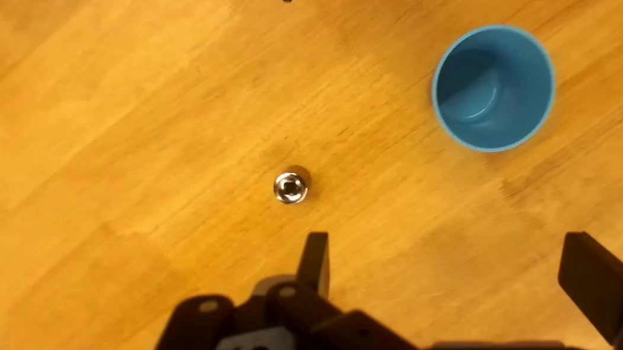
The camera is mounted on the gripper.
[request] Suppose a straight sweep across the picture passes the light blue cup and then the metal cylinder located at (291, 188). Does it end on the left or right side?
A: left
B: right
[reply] A
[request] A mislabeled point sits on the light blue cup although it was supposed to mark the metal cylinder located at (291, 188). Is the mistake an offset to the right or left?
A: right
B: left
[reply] A
